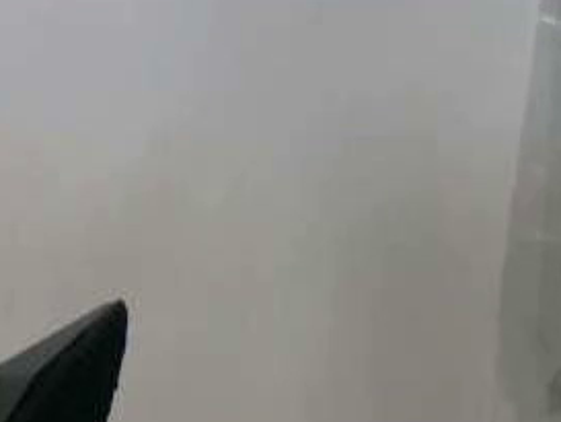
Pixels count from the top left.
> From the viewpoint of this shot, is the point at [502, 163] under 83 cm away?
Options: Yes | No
Yes
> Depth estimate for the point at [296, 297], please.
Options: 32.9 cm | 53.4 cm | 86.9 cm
53.4 cm
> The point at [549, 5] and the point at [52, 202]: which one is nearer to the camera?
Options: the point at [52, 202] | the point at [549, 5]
the point at [549, 5]
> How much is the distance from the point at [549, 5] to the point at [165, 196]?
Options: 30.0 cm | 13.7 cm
30.0 cm
